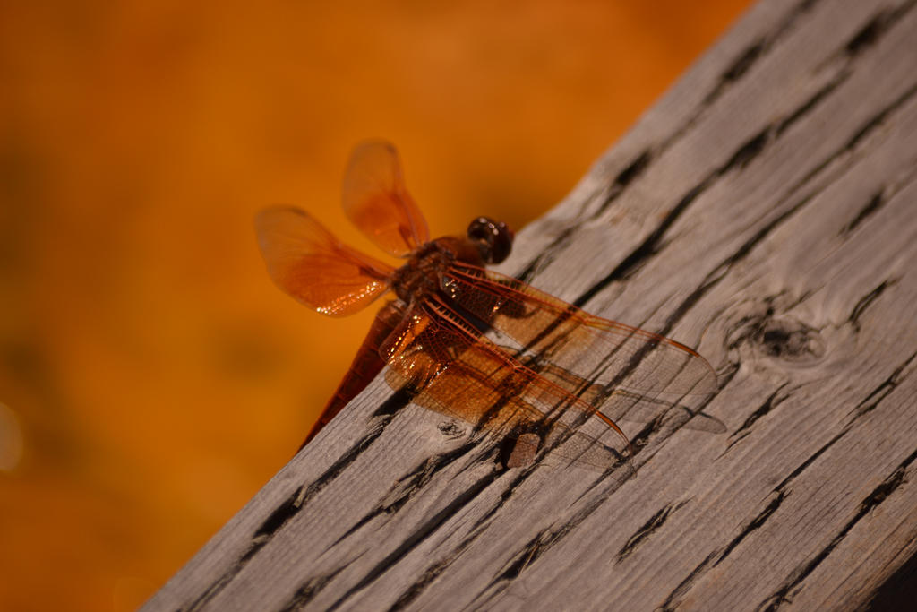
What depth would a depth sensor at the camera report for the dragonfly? 5.0 inches.
